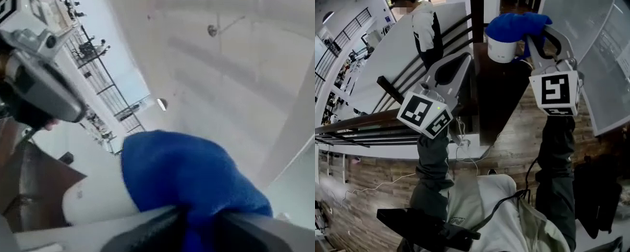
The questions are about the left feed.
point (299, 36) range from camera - 115 cm.
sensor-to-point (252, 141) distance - 322 cm.
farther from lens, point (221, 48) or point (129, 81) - Point (129, 81).
